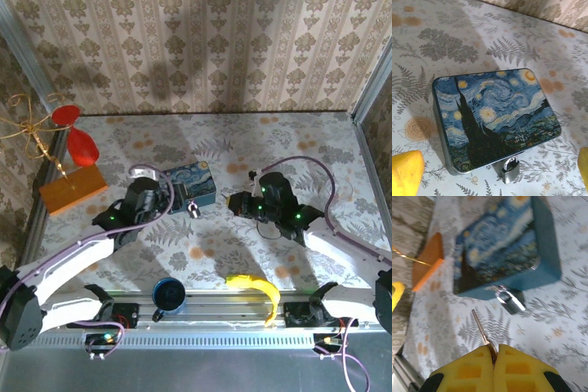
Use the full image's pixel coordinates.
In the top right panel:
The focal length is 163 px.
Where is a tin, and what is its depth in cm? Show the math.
Location: (496, 118)
Edge pixels: (486, 72), (506, 158)
Size in pixels = sqrt((506 - 486)**2 + (158 - 72)**2) = 88 px
Actual size ~ 12.9 cm
Depth = focal length * actual size / size in pixels = 163 * 12.9 / 88 = 23.9 cm
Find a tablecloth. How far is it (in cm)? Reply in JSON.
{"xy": [579, 102], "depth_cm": 41.7}
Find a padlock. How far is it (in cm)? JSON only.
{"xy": [509, 169], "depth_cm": 24.5}
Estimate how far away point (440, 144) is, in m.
0.25
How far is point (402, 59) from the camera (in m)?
0.30
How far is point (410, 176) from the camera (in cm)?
8.3
